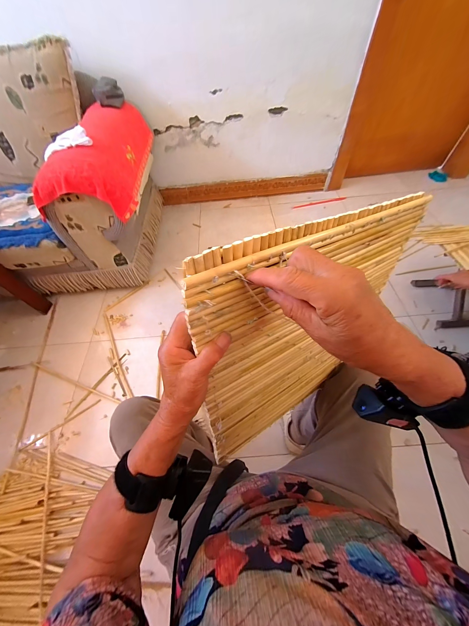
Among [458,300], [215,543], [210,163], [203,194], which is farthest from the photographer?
[203,194]

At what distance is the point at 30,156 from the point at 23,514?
1374 millimetres

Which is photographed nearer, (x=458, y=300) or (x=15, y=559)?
(x=15, y=559)

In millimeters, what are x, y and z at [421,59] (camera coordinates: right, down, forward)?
(900, -1223, 1056)

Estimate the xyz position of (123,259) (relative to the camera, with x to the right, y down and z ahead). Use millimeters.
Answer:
(-498, -240, 981)

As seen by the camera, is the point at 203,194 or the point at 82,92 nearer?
the point at 82,92

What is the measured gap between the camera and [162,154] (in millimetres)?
1272

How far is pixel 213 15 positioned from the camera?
2.910 ft

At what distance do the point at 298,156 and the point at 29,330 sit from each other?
1.70 meters

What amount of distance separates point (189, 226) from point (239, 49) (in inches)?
31.58

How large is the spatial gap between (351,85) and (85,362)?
1789mm

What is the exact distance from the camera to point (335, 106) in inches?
44.30

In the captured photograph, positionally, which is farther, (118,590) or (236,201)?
(236,201)

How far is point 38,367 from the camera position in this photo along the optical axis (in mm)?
957

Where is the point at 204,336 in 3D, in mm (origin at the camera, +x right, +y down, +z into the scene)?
(-29, 23, 211)

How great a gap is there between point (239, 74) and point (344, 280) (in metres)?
1.39

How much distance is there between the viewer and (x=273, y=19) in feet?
2.97

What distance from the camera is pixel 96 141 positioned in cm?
75.1

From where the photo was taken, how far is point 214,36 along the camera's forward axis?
36.48 inches

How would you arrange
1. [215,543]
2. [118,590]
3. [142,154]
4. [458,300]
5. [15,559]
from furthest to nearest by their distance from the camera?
[142,154] > [458,300] > [15,559] > [215,543] > [118,590]

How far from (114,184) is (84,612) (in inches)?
35.80

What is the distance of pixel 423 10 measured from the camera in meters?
0.94

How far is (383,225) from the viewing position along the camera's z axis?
277 mm
